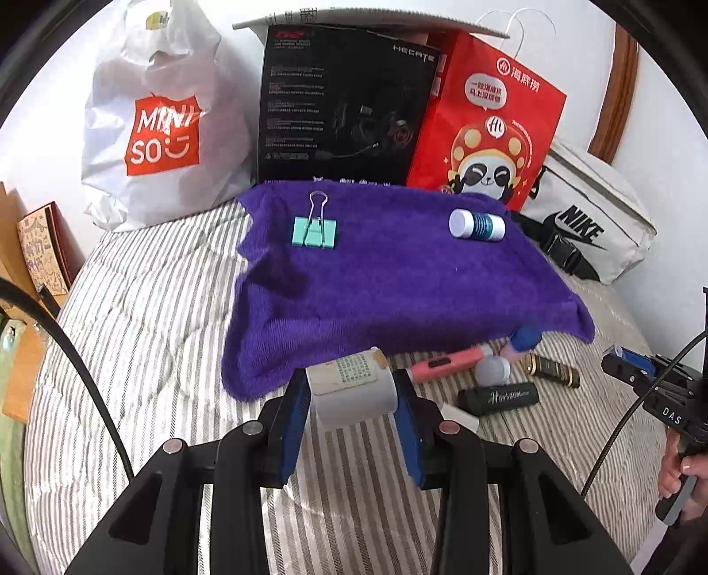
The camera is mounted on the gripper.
In this picture, how far from the camera is the white labelled bottle seen at (354,391)? Roughly 10.1 cm.
What's the depth to the spot at pixel (119,269)? Roughly 21.1 cm.
the depth at the spot at pixel (485,379)? Roughly 18.4 cm.
I'd like to know the distance between the spot at pixel (119,269) and the white labelled bottle seen at (354,391). Roughly 28.1 cm.
Is the spot at pixel (144,209) farther from the camera than the spot at pixel (465,376), or is it the other way around? The spot at pixel (144,209).
How far does the spot at pixel (222,250) lie from the point of view of this shot? Roughly 25.1 cm.
Where along the depth axis is the spot at pixel (186,319), counting from the camera? Roughly 19.2 cm.
Where along the depth axis is the spot at pixel (431,381), counting from the camera? Roughly 18.9 cm.
